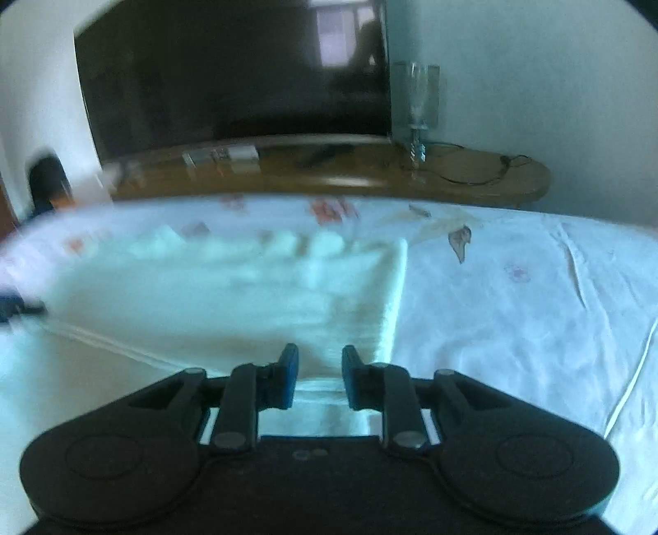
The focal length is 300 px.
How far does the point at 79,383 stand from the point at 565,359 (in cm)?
36.6

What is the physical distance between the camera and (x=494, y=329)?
0.644ft

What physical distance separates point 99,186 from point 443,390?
57.61 inches

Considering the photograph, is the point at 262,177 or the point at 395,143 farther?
the point at 395,143

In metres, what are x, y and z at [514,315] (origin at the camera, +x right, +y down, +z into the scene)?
(0.152, 0.028, 0.205)

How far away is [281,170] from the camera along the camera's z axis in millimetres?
776

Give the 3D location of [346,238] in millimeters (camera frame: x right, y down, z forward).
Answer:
(25, -41, 301)

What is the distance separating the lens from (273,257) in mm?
285

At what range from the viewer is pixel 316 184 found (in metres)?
0.704

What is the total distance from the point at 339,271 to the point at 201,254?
147 millimetres

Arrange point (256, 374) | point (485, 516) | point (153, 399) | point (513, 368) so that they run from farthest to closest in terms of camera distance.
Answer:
1. point (513, 368)
2. point (256, 374)
3. point (153, 399)
4. point (485, 516)

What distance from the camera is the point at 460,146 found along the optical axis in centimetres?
88.0

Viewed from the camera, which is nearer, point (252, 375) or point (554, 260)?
point (252, 375)

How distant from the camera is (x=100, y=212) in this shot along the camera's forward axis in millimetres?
456

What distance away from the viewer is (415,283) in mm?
244

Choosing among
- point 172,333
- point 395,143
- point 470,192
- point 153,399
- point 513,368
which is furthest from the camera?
point 395,143

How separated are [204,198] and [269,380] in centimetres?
40.4

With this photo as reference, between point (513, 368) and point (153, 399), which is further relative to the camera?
point (513, 368)

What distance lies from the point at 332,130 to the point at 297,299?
673 millimetres

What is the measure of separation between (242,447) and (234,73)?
0.927 m

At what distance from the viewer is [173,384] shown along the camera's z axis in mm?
79

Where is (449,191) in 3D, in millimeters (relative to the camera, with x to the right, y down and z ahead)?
(285, -197, 620)

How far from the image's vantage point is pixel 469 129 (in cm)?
83.4
